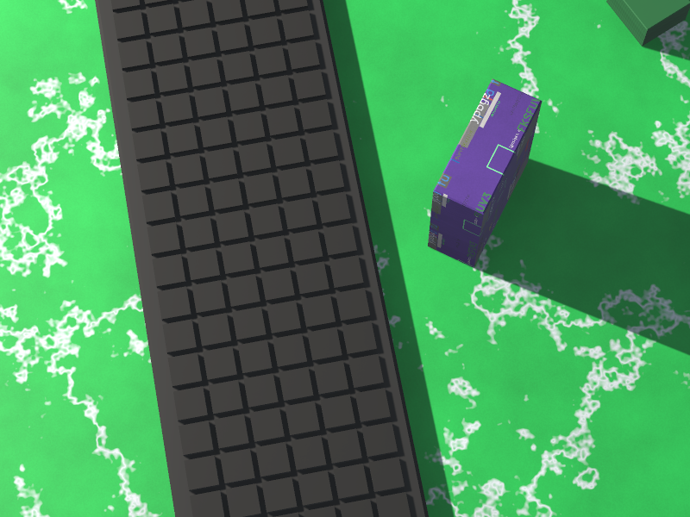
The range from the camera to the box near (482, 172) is 0.864 metres.
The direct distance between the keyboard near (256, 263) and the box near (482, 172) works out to 0.142 metres.
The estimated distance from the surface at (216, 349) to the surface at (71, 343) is 0.084 metres.
